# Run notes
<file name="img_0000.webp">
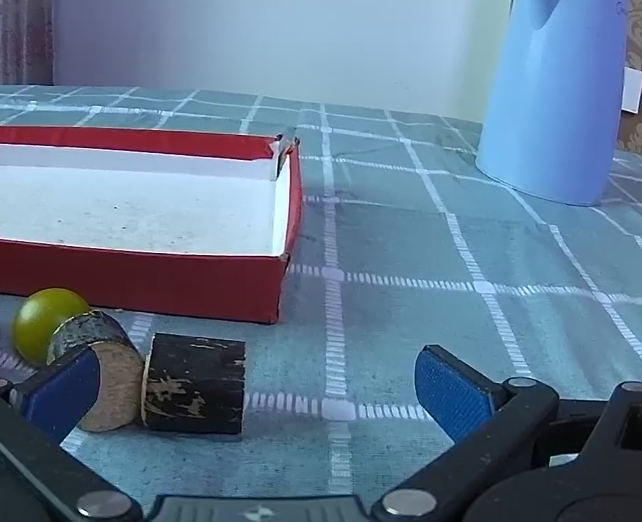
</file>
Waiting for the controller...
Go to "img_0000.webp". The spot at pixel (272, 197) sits 37 cm from the camera.
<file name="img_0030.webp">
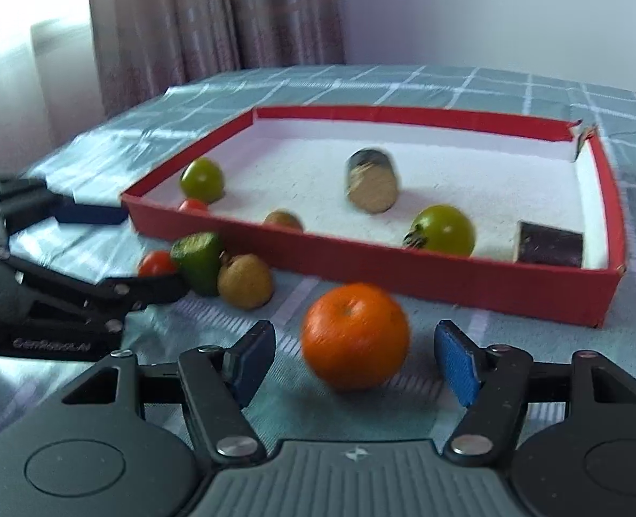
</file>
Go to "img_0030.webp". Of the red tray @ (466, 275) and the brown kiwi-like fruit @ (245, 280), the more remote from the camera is the brown kiwi-like fruit.
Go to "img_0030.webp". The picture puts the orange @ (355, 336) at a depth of 13 cm.
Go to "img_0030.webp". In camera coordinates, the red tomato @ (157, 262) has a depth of 22 cm.
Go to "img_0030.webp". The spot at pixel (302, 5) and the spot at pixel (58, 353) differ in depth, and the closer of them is the spot at pixel (58, 353).
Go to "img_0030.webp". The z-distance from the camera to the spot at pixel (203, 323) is 20 cm.
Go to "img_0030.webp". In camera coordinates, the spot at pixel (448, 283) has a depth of 17 cm.
